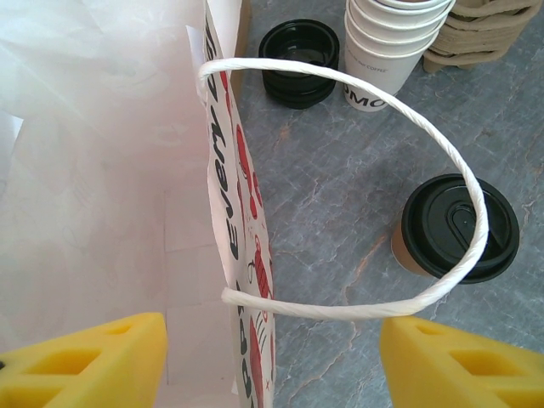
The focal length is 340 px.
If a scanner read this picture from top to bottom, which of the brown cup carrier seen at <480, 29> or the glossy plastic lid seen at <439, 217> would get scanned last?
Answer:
the glossy plastic lid
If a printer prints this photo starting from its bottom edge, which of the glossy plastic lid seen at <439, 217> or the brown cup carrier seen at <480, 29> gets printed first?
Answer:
the glossy plastic lid
